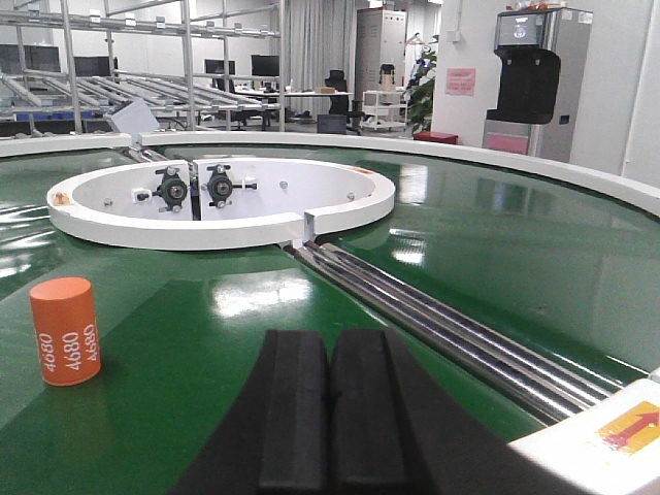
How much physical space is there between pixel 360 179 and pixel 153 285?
1.927 feet

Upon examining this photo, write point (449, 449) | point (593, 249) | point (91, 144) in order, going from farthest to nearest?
point (91, 144)
point (593, 249)
point (449, 449)

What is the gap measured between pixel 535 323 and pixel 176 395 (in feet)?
1.202

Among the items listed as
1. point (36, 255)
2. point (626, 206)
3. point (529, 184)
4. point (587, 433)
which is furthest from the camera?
point (529, 184)

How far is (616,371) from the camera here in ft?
1.504

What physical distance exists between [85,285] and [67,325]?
3.6cm

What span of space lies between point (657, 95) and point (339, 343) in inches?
135.33

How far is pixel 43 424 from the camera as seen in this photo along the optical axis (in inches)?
14.81

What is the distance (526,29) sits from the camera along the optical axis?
9.595ft

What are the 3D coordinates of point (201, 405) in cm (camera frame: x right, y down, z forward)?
(-9.9, 13.7, 40.0)

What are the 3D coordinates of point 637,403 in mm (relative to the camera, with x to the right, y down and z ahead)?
(199, 112, 332)

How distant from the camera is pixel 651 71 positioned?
2891 millimetres

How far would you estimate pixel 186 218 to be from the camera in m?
1.186

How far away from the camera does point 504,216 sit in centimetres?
95.5

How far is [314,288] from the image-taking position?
61.9 cm

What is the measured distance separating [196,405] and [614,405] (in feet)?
0.968

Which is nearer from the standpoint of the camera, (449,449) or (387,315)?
(449,449)

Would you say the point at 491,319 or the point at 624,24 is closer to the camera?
the point at 491,319

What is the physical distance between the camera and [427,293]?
610mm

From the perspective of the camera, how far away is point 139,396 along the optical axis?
40.9 cm

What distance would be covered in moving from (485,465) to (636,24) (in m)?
3.508

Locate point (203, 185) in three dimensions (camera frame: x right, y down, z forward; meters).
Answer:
(-0.293, -0.106, 1.197)

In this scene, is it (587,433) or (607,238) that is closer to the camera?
(587,433)
